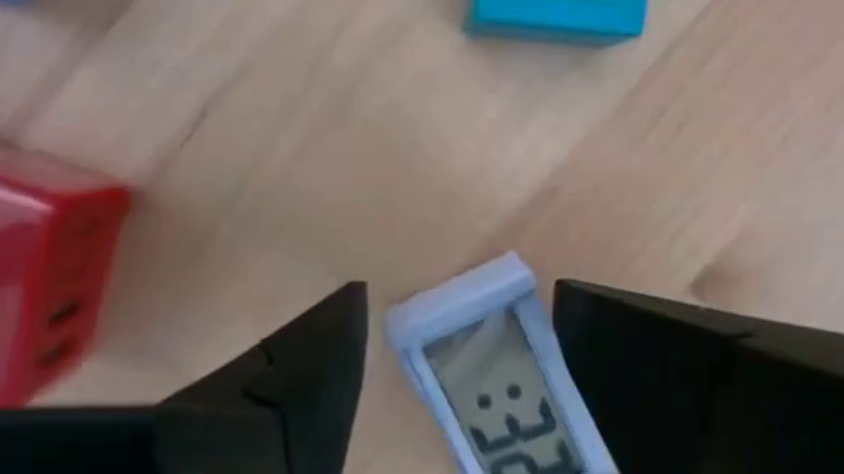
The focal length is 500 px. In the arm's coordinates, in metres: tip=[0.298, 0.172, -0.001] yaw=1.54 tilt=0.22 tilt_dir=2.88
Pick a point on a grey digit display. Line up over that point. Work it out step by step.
Grey digit display: at (490, 389)
Going straight down, the gripper lands at: (467, 302)
Offset right in the picture ≈ 0.006 m
Offset up in the picture ≈ -0.022 m
Picture right, in the arm's axes = (cos(yaw), sin(yaw)) = (cos(1.54), sin(1.54)) = (0.031, 1.000)
Picture up, in the arm's axes = (-sin(yaw), cos(yaw)) = (-1.000, 0.031)
Move = offset right × picture right + offset up × picture up = 0.006 × (0.031, 1.000) + (-0.022) × (-1.000, 0.031) = (0.022, 0.005) m
Target = tip + move = (0.298, 0.172) + (0.022, 0.005) = (0.320, 0.177) m
Length of the move = √(0.022² + 0.005²) = 0.023 m
Already lined up (within 0.02 m)? 0.023 ≥ 0.02, so no
